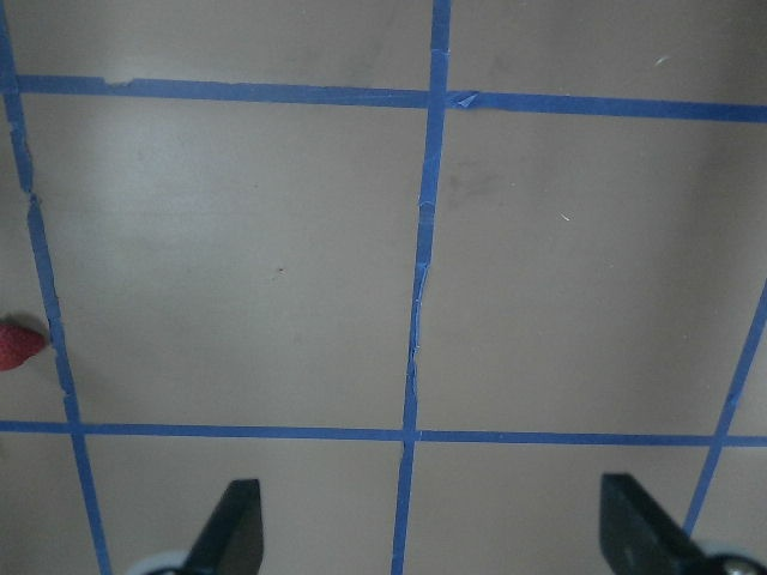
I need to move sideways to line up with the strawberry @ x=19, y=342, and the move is 24.7 cm to the left.
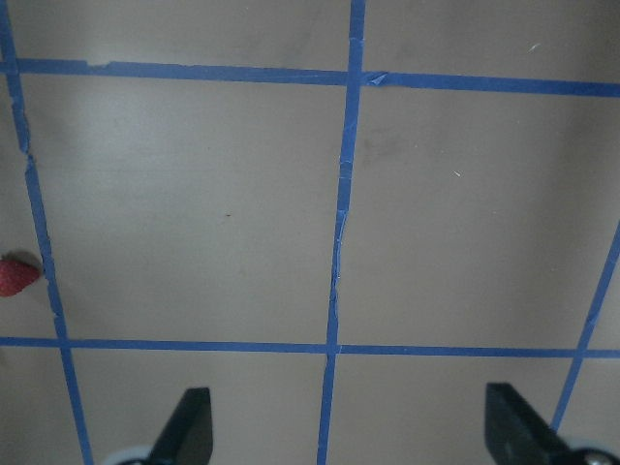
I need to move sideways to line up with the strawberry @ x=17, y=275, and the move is 24.7 cm to the left.
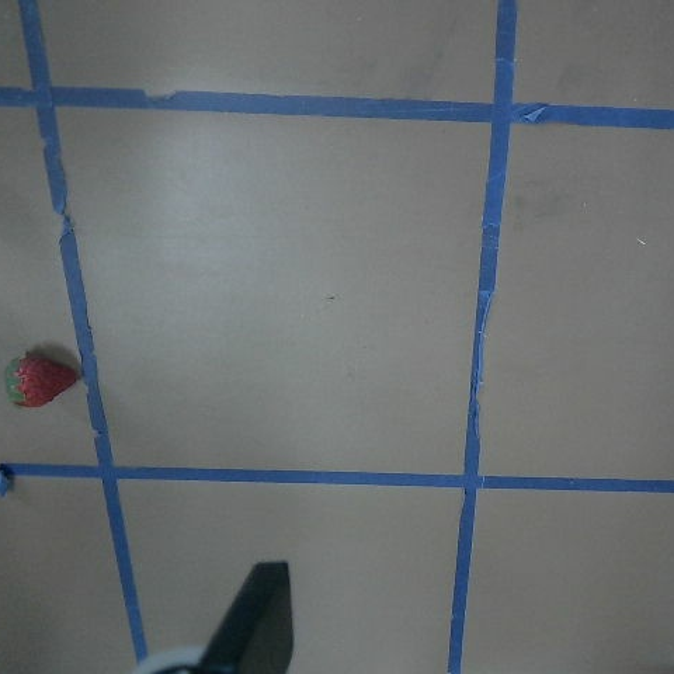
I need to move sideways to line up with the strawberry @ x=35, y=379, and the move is 24.7 cm to the left.
